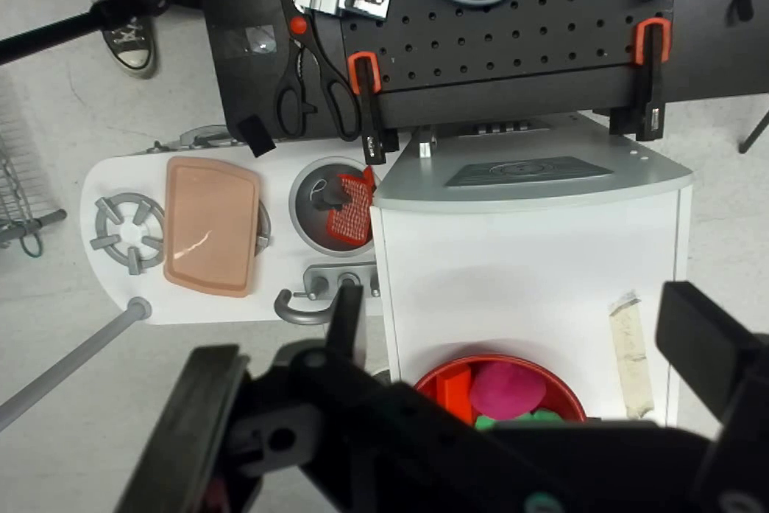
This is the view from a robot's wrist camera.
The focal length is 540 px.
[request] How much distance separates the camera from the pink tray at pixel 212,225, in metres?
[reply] I'd say 0.863 metres.
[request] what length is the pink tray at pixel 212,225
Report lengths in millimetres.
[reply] I'd say 227 millimetres.
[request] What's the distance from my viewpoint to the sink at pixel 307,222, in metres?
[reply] 0.883 metres from the camera.
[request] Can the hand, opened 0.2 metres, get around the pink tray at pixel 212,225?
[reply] Yes
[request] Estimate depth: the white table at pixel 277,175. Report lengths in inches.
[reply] The white table at pixel 277,175 sits about 33.5 inches away.
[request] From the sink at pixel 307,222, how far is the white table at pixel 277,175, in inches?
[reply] Roughly 3.5 inches in a straight line.
